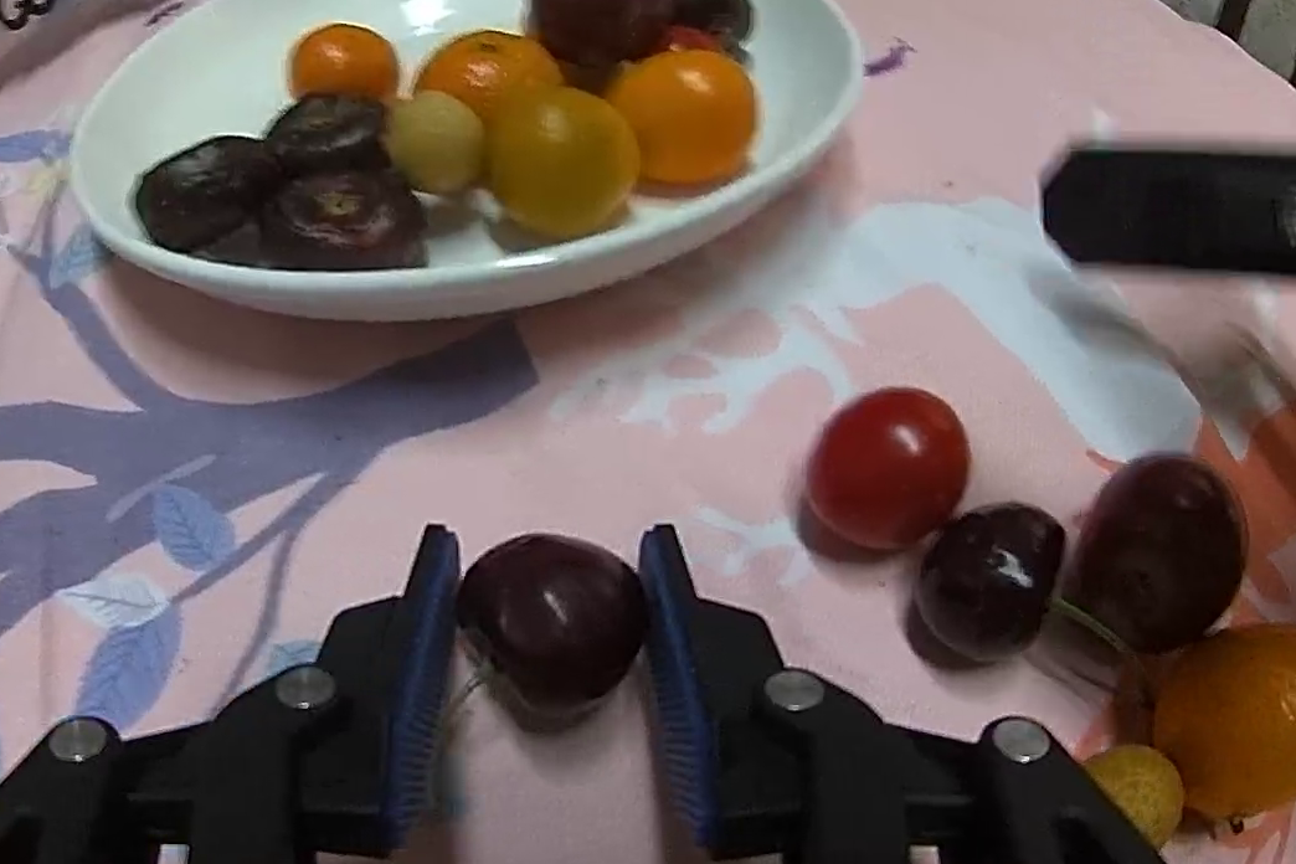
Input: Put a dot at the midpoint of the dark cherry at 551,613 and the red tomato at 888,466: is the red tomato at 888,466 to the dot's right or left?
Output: right
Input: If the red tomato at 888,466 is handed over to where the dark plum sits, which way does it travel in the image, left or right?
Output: right
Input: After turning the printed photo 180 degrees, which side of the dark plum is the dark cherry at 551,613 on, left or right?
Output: right
